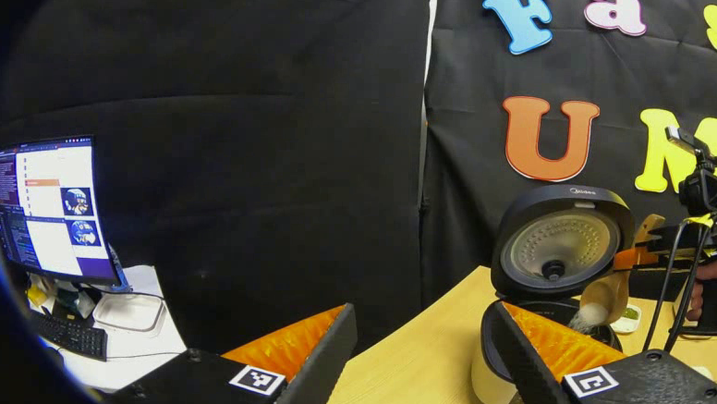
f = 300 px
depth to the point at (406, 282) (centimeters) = 113.1
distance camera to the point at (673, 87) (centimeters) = 42.6
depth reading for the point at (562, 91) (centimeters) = 69.8
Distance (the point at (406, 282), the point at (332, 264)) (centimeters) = 37.7
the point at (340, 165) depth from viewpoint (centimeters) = 84.5
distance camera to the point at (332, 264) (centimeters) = 90.6
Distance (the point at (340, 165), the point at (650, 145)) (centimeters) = 95.2
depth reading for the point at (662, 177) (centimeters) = 51.6
